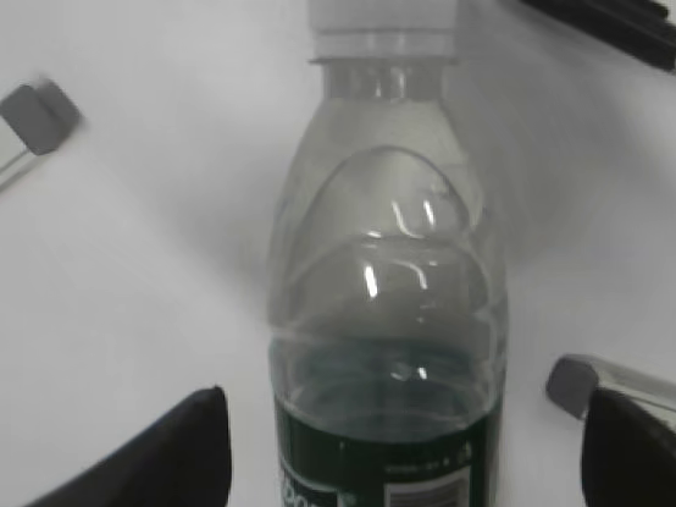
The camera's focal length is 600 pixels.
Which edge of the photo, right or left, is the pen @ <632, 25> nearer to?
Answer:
right
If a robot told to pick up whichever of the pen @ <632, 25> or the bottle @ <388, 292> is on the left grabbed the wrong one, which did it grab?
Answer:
the pen
